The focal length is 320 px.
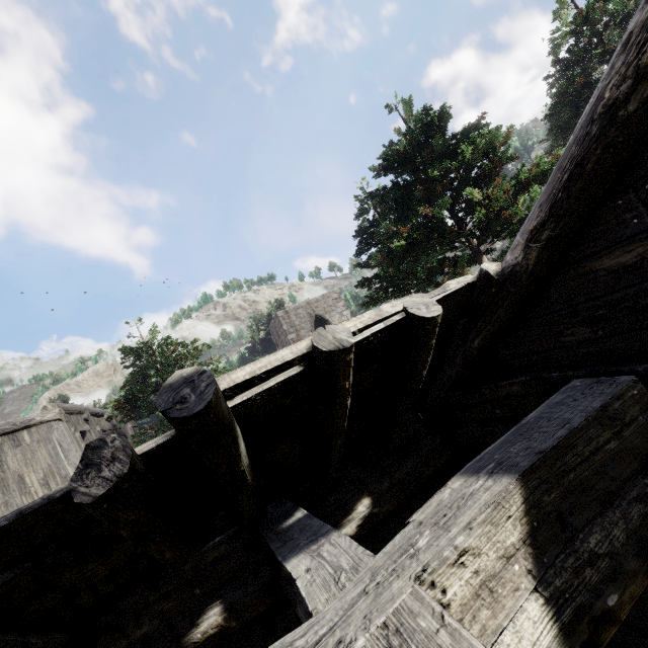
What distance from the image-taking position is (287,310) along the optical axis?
26.5 metres

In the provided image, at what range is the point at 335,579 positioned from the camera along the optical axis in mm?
1595

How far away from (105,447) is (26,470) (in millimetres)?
11464

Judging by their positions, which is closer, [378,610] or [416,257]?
[378,610]

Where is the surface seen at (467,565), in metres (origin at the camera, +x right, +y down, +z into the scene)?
(0.62, 1.04, 1.40)

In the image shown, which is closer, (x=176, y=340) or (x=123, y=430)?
(x=176, y=340)

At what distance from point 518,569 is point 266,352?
64303mm

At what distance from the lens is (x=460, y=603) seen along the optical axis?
52.8 inches

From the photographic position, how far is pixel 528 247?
8.30ft

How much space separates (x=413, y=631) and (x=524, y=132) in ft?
333

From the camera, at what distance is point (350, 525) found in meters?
3.62

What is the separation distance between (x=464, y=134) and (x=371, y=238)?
852cm

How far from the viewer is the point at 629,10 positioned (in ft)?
38.0

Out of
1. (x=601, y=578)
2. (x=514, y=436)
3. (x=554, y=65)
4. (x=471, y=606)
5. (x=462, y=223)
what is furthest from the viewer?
(x=554, y=65)

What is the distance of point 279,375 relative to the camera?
2.11m

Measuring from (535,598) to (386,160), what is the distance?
9.90m

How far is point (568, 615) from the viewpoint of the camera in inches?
56.9

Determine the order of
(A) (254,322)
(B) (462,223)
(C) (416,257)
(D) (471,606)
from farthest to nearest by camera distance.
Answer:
1. (A) (254,322)
2. (C) (416,257)
3. (B) (462,223)
4. (D) (471,606)

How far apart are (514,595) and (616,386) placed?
1.45 m

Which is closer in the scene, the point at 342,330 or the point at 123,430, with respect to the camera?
the point at 342,330

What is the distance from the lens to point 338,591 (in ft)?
4.92

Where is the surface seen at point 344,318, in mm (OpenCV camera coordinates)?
(1781, -478, 27797)

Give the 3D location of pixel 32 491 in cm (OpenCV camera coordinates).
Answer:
(-830, 478, 923)
